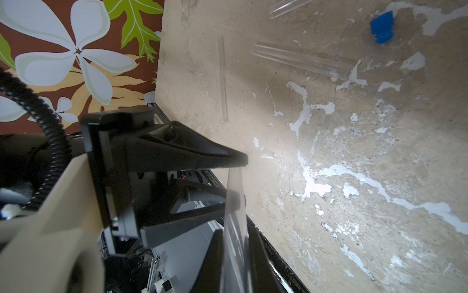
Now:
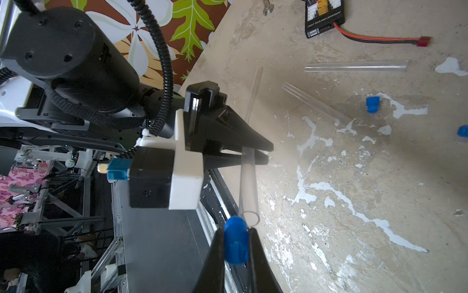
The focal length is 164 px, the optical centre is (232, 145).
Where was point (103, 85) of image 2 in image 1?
moved
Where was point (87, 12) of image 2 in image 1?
[17, 58]
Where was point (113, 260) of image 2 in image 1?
[160, 276]
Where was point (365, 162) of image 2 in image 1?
[390, 122]
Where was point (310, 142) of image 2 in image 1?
[305, 115]
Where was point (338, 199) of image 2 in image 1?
[362, 184]
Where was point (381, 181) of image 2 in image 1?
[423, 145]
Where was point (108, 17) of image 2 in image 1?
[42, 52]
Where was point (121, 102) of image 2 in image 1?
moved
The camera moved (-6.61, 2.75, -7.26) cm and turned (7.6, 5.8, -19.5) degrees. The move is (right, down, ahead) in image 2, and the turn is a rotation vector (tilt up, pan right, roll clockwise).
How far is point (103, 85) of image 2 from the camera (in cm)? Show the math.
Match in image 1: it moved, so can't triangulate
Estimated depth ~ 13.6 cm
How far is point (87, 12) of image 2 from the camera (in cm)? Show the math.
Match in image 1: (17, 58)
Lens distortion: small, but non-square pixels can throw off triangulation
Estimated depth ~ 43.9 cm
